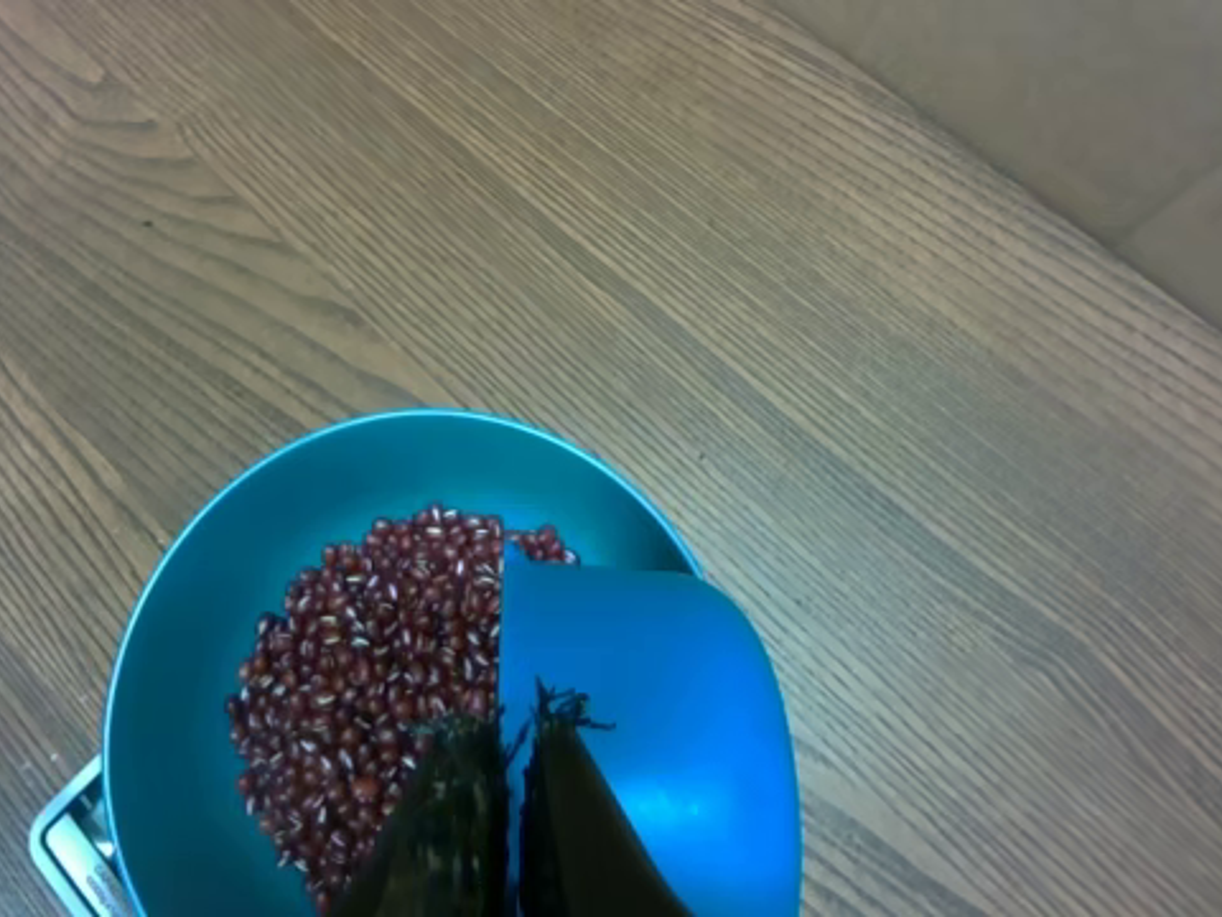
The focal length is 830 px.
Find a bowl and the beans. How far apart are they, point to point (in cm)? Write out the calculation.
Bowl: pixel (204, 587), depth: about 24.3 cm
Beans: pixel (367, 648), depth: about 26.4 cm
Offset in the image plane: about 5.0 cm
Depth offset = 26.4 - 24.3 = 2.1 cm
Distance = sqrt(offset in the image plane^2 + depth offset^2) = sqrt(5.0^2 + 2.1^2) = 5.4 cm
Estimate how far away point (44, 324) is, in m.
0.36
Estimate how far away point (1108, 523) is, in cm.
32.8
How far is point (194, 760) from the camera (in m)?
0.24
